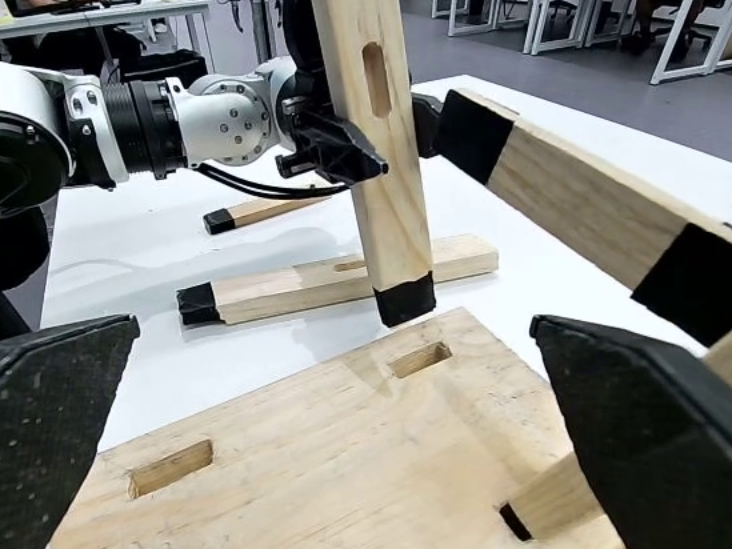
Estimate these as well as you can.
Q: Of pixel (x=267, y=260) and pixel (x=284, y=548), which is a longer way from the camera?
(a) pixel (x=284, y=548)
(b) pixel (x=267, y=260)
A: b
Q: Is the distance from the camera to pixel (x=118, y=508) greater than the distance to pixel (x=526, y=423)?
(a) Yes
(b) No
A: b
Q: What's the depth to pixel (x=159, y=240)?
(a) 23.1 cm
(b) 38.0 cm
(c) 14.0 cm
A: b
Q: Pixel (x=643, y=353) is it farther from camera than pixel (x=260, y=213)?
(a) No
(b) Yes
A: a
